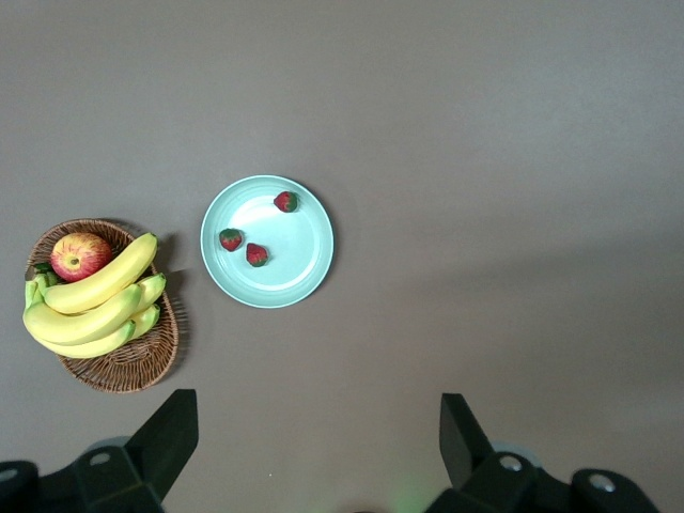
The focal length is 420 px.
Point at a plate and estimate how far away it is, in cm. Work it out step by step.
Pixel: (295, 237)
Opposite edges: (267, 175), (267, 307)
Apparent size = 307 - 175 = 132 px
Physical size ≈ 19.7 cm
Distance from the camera = focal length × physical size / apparent size = 420 × 19.7 / 132 = 62.7 cm
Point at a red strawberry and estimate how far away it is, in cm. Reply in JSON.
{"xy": [285, 200], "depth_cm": 59.2}
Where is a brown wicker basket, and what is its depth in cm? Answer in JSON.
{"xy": [141, 362], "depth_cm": 66.7}
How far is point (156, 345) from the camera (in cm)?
66.1
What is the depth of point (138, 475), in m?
0.10
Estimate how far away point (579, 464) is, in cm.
68.7
